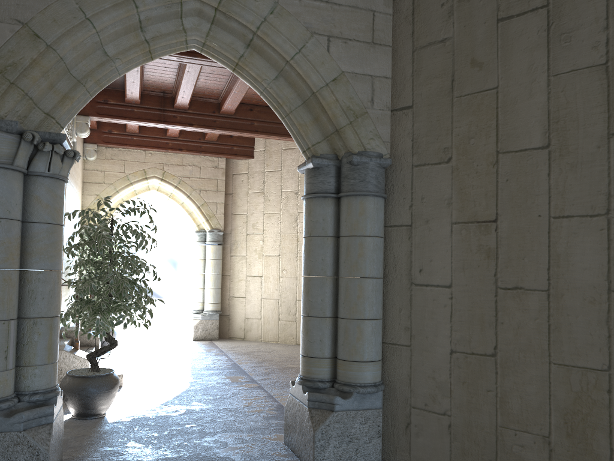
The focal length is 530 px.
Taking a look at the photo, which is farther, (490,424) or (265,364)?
(265,364)

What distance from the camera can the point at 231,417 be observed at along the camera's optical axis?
3.93 meters

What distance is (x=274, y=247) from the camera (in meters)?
8.38

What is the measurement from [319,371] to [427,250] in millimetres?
920

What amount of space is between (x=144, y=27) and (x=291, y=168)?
555cm

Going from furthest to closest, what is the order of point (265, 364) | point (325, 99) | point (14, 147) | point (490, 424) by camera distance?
point (265, 364) → point (325, 99) → point (490, 424) → point (14, 147)

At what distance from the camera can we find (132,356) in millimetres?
6627

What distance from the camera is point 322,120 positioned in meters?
3.03

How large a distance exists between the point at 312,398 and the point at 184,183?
611 centimetres

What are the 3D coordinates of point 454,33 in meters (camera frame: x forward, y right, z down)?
(2.88, 0.80, -1.20)

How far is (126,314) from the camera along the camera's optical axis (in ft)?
12.4

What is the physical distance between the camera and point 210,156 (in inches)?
335

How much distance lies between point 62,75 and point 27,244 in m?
0.85

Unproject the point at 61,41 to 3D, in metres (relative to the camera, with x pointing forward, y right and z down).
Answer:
(2.52, -1.17, -1.02)

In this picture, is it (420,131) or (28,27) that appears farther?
(420,131)

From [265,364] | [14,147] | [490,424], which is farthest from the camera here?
[265,364]

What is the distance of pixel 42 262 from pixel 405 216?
1.93m

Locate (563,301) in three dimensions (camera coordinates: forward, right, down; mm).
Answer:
(2438, 1179, 213)

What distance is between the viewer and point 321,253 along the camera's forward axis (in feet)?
10.0

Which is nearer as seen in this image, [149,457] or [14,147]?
[14,147]

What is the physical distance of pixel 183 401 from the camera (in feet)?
14.3

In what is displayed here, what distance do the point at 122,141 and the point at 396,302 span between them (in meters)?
6.25

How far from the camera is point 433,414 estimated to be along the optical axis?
287cm
